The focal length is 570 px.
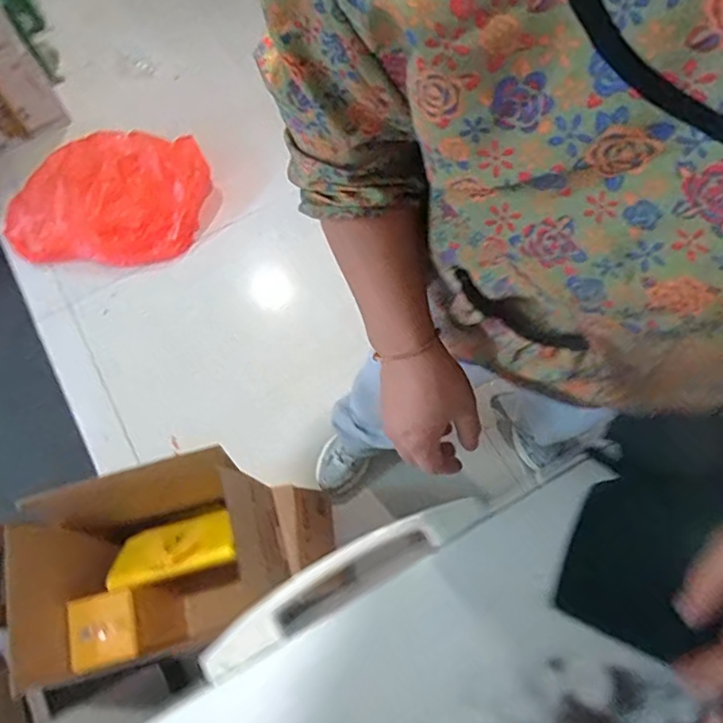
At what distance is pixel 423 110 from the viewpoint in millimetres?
223

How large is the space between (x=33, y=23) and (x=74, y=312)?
3.553 ft

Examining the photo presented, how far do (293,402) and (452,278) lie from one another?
1234mm

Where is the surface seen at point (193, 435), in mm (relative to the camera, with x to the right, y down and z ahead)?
(-456, 199, 1539)

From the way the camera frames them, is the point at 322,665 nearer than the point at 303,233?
Yes

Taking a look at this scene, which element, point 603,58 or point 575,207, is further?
point 575,207

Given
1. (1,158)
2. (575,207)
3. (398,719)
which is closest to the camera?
(575,207)

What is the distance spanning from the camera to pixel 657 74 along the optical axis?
181mm

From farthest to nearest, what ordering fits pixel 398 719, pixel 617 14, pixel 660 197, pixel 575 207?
pixel 398 719 → pixel 575 207 → pixel 660 197 → pixel 617 14

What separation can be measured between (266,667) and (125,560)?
508mm

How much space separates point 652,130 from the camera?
0.196 m

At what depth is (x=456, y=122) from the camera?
0.222 metres

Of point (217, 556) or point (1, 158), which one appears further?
point (1, 158)

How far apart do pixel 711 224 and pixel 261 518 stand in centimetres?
86.1

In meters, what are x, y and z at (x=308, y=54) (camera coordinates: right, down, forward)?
(-0.030, -0.176, 0.319)

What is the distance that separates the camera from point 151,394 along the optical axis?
1591 millimetres

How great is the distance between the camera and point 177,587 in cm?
106.5

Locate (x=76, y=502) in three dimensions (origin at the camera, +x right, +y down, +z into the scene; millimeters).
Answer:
(-427, 211, 854)

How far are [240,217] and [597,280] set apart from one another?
152.9 centimetres

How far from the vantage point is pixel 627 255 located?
9.48 inches

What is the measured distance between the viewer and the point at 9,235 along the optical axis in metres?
1.595

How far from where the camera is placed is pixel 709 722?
1.664 ft

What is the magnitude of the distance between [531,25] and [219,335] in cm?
154.4
